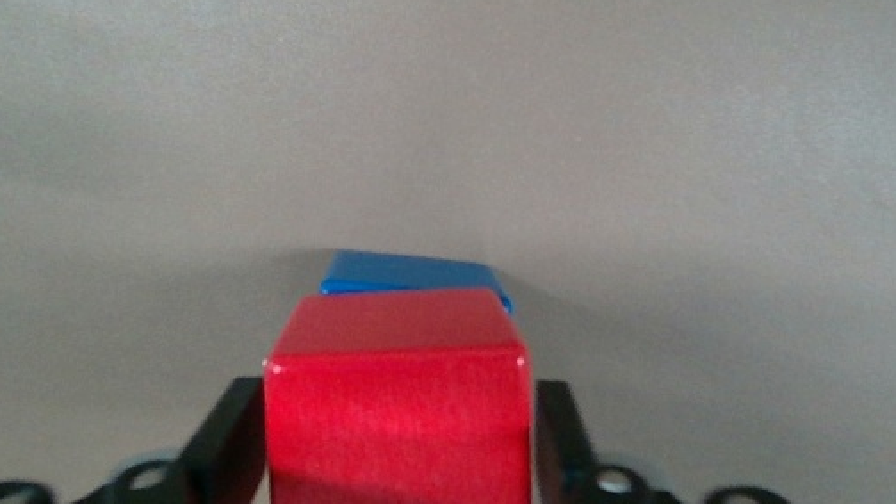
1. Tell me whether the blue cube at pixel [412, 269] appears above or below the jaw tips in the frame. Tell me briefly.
The blue cube at pixel [412, 269] appears above the jaw tips in the frame.
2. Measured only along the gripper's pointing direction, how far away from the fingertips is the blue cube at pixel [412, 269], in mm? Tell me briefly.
Close to 47 mm.
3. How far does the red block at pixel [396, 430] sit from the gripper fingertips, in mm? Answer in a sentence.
That's about 36 mm.
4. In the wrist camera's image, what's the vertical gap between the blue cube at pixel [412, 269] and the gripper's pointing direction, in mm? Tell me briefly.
Approximately 23 mm up.
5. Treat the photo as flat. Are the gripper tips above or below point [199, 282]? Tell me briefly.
The gripper tips appear below point [199, 282] in the photo.
